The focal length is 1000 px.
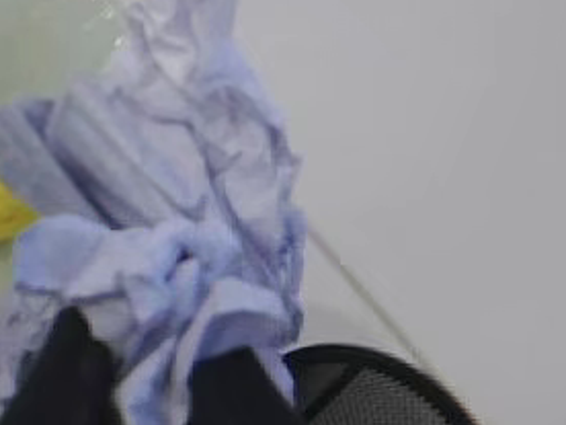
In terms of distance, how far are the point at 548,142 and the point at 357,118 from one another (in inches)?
3.86

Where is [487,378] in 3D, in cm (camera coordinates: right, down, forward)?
(8.1, 6.6, 43.1)

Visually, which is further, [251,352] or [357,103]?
[357,103]

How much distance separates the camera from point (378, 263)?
0.443 metres

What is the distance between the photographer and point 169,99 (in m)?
0.122

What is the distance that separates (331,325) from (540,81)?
19.5 cm

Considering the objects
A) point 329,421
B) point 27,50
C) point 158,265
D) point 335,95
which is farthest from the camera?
point 335,95

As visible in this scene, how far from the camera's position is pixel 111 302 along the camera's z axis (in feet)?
0.337

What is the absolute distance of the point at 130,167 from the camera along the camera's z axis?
0.115 m

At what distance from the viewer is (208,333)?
0.106 meters

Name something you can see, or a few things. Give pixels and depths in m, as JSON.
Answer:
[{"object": "crumpled waste paper", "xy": [148, 212], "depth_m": 0.112}]

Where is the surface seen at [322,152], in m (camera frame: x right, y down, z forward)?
(0.018, -0.027, 0.463)

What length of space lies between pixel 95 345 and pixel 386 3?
44.5 cm

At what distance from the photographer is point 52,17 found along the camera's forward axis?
1.298ft

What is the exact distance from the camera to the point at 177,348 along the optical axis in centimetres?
10.1

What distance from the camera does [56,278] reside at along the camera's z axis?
0.347 feet

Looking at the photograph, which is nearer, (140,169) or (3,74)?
(140,169)
